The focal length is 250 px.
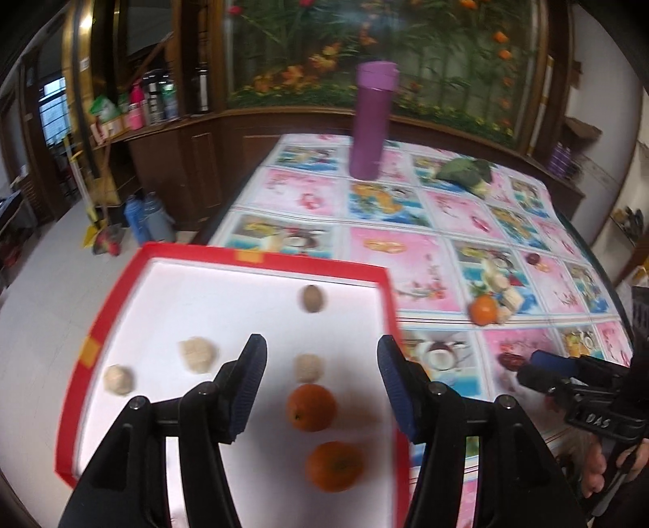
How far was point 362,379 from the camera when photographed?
18.3 centimetres

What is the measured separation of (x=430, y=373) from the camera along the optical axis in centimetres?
19.1

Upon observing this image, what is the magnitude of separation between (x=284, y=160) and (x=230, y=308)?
1.175ft

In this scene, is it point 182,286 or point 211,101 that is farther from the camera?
point 211,101

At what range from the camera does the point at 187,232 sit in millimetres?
1482

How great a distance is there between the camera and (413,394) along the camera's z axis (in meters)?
0.07

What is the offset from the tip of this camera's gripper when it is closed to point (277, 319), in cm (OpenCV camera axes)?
(-3.8, 0.4, 8.2)

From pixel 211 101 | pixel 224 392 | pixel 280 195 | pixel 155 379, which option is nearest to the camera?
pixel 224 392

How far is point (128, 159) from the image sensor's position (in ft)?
4.41

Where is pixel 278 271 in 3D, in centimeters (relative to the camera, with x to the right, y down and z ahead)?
(-4.3, -0.3, 24.4)

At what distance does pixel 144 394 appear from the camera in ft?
0.48

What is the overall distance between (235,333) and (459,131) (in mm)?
1446

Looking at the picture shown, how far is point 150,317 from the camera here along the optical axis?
195mm

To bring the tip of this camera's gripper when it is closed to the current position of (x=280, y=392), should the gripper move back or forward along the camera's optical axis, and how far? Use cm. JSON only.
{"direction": "forward", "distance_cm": 3.8}

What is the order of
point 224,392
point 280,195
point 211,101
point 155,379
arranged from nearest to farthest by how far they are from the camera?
point 224,392 < point 155,379 < point 280,195 < point 211,101

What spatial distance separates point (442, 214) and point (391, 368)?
1.155 ft

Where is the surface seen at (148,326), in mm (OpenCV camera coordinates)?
(-161, 48, 187)

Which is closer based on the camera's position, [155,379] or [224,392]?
[224,392]

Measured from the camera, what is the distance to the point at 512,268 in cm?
29.1

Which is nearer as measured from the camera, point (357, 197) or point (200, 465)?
point (200, 465)

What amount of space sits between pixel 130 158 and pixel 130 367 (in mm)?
2038

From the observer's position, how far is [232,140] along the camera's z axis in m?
1.21

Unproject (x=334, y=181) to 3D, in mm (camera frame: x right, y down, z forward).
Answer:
(21, -163, 420)

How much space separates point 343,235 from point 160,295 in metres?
0.23

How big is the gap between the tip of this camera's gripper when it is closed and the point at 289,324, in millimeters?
86

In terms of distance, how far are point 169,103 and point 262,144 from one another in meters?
0.70

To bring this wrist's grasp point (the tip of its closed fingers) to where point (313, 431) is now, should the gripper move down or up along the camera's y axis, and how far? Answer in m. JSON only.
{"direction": "down", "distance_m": 0.068}
